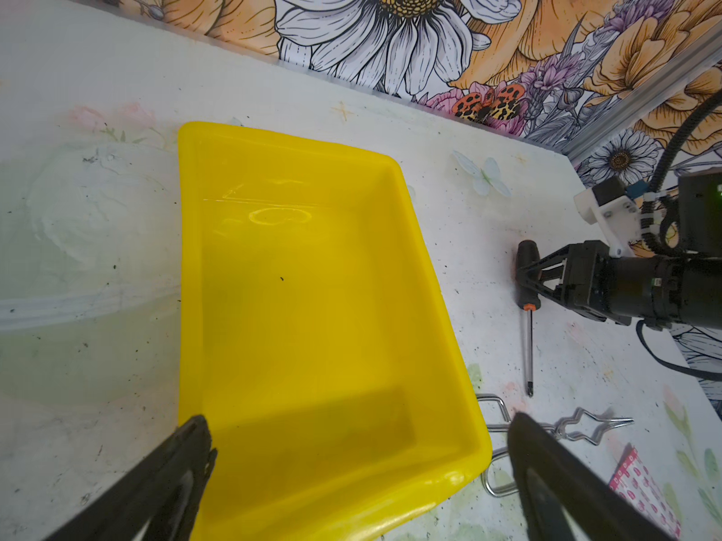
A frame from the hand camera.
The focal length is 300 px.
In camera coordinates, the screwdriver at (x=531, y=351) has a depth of 366 mm.
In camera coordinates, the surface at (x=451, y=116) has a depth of 581 mm.
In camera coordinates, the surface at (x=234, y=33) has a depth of 386 mm.
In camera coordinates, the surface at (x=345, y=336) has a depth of 270 mm.
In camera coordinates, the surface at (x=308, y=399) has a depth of 236 mm.
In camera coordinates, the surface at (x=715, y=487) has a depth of 418 mm.
